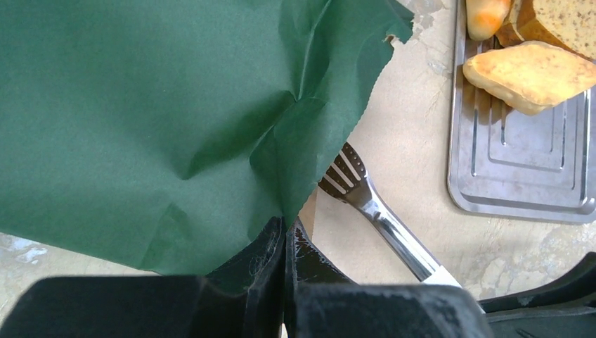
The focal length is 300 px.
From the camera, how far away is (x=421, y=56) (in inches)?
13.73

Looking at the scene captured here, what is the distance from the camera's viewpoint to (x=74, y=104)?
0.23 meters

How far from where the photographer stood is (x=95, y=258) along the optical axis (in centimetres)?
25.1

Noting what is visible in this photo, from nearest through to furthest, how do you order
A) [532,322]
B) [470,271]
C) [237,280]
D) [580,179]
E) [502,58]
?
[237,280]
[532,322]
[502,58]
[470,271]
[580,179]

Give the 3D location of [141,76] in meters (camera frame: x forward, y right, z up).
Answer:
(0.239, -0.128, 0.076)

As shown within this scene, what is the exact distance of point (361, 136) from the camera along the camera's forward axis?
0.32 metres

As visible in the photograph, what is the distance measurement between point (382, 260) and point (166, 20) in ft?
0.99

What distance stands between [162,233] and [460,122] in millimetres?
339

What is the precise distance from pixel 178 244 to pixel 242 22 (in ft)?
0.62

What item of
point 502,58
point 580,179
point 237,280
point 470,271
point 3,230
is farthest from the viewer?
point 580,179

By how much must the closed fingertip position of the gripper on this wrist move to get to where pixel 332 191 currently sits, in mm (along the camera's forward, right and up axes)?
(111, 33, 8)

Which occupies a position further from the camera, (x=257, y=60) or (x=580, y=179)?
(x=580, y=179)

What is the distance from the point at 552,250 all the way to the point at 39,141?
0.57 metres

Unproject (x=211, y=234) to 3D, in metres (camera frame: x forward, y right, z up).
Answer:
(0.238, -0.072, -0.049)

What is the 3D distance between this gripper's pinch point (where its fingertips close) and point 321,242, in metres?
0.17

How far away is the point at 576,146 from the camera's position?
0.41m

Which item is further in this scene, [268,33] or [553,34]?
[553,34]

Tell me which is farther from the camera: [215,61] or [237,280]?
[215,61]

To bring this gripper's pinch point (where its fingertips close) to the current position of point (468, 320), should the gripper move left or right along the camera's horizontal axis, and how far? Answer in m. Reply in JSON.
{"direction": "right", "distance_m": 0.024}

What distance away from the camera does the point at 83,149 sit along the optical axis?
0.768 ft

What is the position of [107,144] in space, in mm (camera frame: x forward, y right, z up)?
(237, -154, 22)

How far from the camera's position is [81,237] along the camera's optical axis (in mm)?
237

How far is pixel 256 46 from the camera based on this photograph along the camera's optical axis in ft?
0.81

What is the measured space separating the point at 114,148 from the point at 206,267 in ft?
0.39

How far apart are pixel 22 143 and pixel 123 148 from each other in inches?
2.72

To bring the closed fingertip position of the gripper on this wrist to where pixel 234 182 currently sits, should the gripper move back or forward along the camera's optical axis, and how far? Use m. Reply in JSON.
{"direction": "forward", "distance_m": 0.099}

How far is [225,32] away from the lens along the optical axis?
0.807 ft
